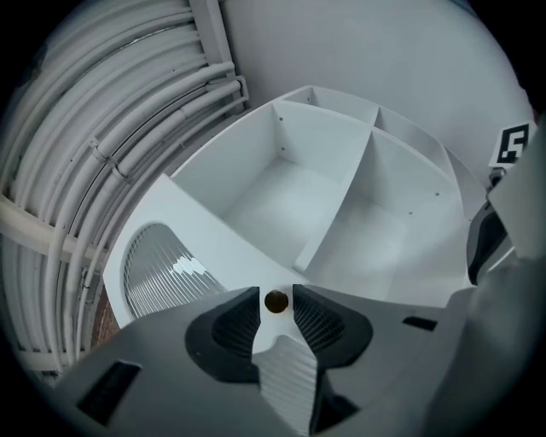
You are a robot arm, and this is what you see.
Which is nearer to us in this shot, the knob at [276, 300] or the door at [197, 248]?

Between the knob at [276, 300] and the door at [197, 248], the lens is nearest to the knob.

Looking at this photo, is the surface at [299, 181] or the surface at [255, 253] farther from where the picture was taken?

Ranking the surface at [299, 181] and the surface at [255, 253] by depth, the farther comes out as the surface at [299, 181].

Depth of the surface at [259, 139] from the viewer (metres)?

Seen from the camera, the surface at [259, 139] lies at a depth of 0.397 meters.

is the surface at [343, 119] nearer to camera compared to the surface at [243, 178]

yes

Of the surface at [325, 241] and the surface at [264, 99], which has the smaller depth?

Between the surface at [325, 241] and the surface at [264, 99], the one that comes first in depth is the surface at [325, 241].

